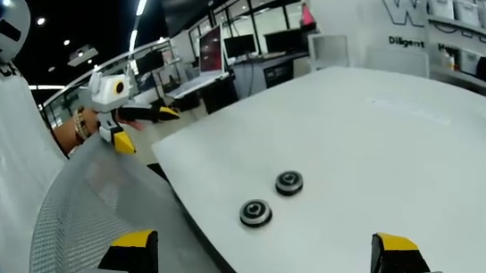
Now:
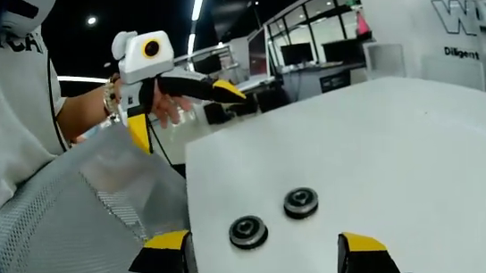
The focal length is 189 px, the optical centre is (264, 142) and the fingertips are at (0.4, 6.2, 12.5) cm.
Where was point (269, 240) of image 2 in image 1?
[274, 217]
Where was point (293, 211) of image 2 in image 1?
[285, 190]
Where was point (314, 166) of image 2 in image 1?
[289, 153]
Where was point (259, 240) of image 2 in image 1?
[267, 218]
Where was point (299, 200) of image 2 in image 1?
[289, 181]
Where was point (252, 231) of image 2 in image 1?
[260, 212]
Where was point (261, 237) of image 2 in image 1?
[268, 216]
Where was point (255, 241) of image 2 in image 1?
[264, 220]
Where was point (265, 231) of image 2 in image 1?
[270, 210]
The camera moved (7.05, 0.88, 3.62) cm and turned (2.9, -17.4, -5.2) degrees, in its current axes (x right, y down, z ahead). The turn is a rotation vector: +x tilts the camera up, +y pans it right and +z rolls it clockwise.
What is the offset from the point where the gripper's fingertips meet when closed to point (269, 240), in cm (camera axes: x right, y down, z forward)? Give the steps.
In image 1: (274, 217)
Lens distortion: large, but it mostly cancels out here
With the camera's turn undone = (274, 217) rotated by (-2.9, 17.4, 5.2) degrees = (327, 237)
Shift in x = 327 - 269 = 58 px
Pixels from centre = 327 - 264 = 63 px
Depth = (focal length × move right - pixels from centre × move ahead) / shift = (189 × 7.05 - 63 × 3.62) / 58 = (1332.45 - 228.06) / 58 = 1104.39 / 58 = 19.0 cm
Right of the camera ≈ 0.5 cm
Down from the camera ≈ 10.9 cm
From the fingertips = (right, down, depth) - fingertips = (0.5, 10.9, 19.0) - (0.4, 6.2, 12.5) = (0.1, 4.7, 6.5) cm
Between the fingers? no
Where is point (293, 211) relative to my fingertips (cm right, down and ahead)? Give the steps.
In image 1: (285, 190)
Lens distortion: small
With the camera's turn undone = (285, 190) rotated by (-2.9, 17.4, 5.2) degrees = (342, 209)
Shift in x = 342 - 293 = 49 px
Pixels from centre = 342 - 264 = 78 px
Depth = (focal length × move right - pixels from centre × move ahead) / shift = (189 × 7.05 - 78 × 3.62) / 49 = (1332.45 - 282.36) / 49 = 1050.09 / 49 = 21.4 cm
Right of the camera ≈ 3.4 cm
Down from the camera ≈ 8.3 cm
From the fingertips = (right, down, depth) - fingertips = (3.4, 8.3, 21.4) - (0.4, 6.2, 12.5) = (3.0, 2.1, 8.9) cm
Between the fingers? no
